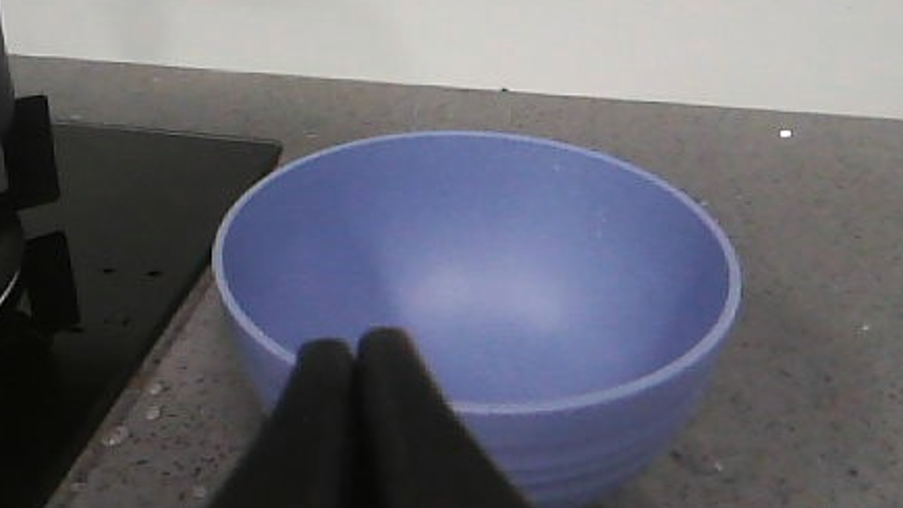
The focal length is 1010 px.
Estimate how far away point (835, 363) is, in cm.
35.7
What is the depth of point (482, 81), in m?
0.609
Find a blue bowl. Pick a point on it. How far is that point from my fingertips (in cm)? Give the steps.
Where the fingertips would meet: pixel (366, 409), depth ≈ 11.7 cm
Blue bowl: pixel (563, 289), depth ≈ 34.8 cm
Ahead = object depth − fingertip depth = 34.8 − 11.7 = 23.1 cm
Right of the fingertips ≈ 6.9 cm
Down from the fingertips ≈ 2.1 cm
Straight-line distance = √(ahead² + right² + down²) = √(23.1² + 6.9² + 2.1²) = 24.2 cm
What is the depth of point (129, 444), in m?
0.325
